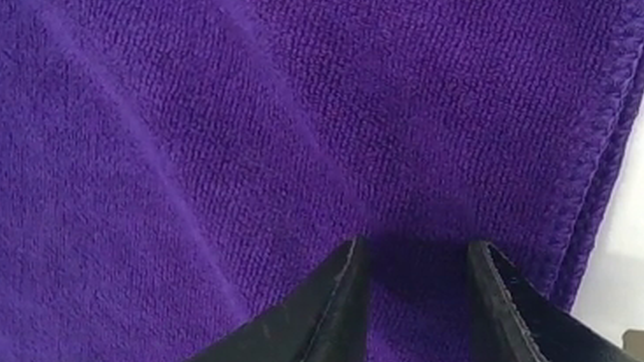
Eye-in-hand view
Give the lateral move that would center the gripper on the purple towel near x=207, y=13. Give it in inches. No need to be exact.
It comes to 2 in left.
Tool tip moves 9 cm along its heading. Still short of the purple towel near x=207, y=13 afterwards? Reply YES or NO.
NO.
